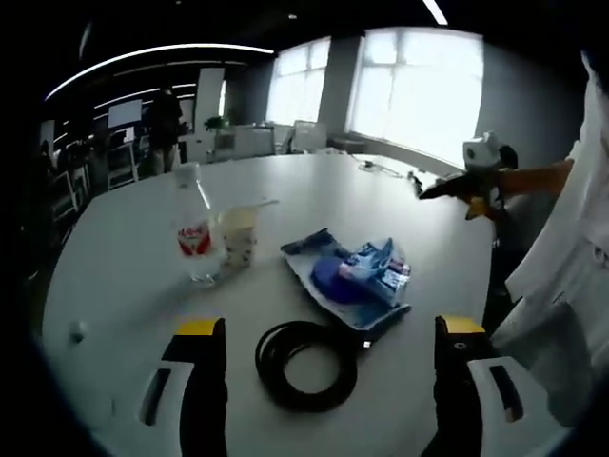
Of the spot at pixel (249, 348) and the blue packet at (353, 278), which is a longer way from the camera?
Answer: the blue packet at (353, 278)
Distance of the spot at pixel (365, 333) from the lens?
Answer: approx. 209 millimetres
What's the distance to the spot at pixel (349, 79) from the camera position?
Answer: approx. 2236 millimetres
